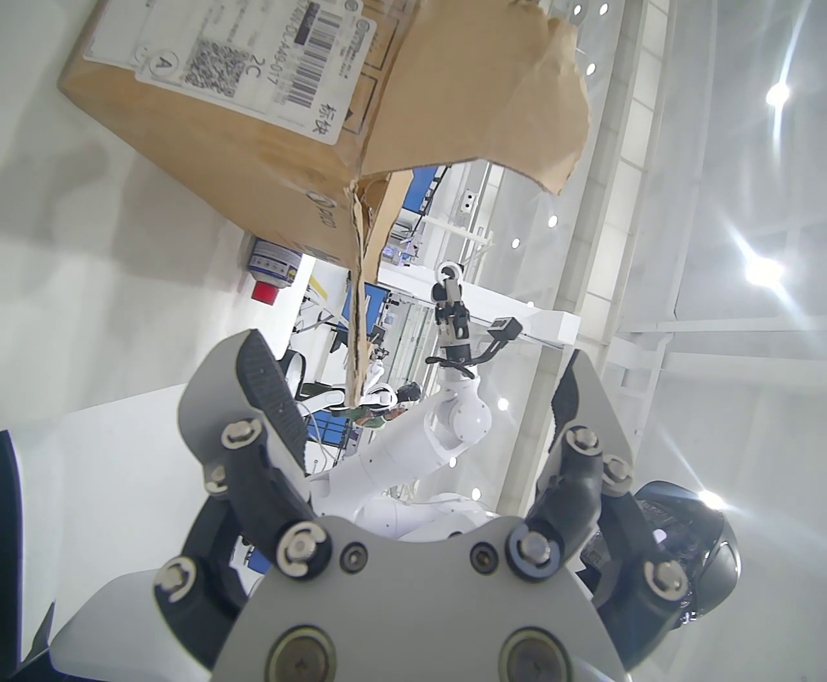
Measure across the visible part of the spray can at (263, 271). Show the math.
Real size ≈ 6.6 cm
Edge pixels: (247, 266), (293, 281)
Apparent size = sqrt((293 - 247)^2 + (281 - 266)^2) = 48 px
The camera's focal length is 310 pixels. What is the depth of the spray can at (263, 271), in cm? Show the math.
Distance = focal length * real size / apparent size = 310 * 6.6 / 48 = 42.6 cm
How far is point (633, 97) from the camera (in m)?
4.802
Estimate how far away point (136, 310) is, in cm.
25.0
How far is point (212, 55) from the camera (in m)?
0.139
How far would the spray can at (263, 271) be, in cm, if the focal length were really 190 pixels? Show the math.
Distance = focal length * real size / apparent size = 190 * 6.6 / 48 = 26.1 cm
